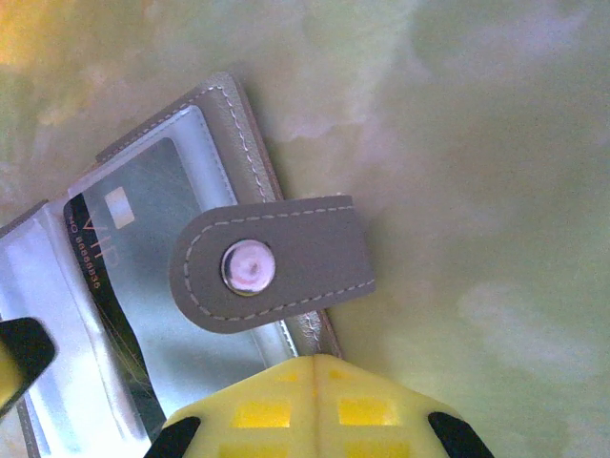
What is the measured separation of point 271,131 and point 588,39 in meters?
0.07

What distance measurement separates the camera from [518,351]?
75 millimetres

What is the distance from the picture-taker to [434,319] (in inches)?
3.24

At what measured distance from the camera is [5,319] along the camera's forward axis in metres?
0.15

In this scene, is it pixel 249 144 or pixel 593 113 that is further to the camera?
pixel 249 144

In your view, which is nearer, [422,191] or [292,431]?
[292,431]

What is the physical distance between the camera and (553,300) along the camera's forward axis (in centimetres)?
7.1

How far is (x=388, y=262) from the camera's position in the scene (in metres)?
0.08

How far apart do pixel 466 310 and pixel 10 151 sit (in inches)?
7.19

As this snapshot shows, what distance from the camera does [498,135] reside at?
2.82 inches

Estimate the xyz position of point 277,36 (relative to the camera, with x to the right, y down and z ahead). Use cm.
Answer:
(-0.7, -4.7, 9.0)

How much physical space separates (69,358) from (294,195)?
10.6 cm

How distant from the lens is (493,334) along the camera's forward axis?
7.7 cm

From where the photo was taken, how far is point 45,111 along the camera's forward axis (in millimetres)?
139

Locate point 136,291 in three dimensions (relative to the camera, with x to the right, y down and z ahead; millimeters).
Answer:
(-52, 19, 113)

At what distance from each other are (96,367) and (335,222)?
0.343ft

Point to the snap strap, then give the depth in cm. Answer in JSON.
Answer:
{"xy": [272, 262], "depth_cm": 6.6}

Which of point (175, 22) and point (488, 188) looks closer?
point (488, 188)
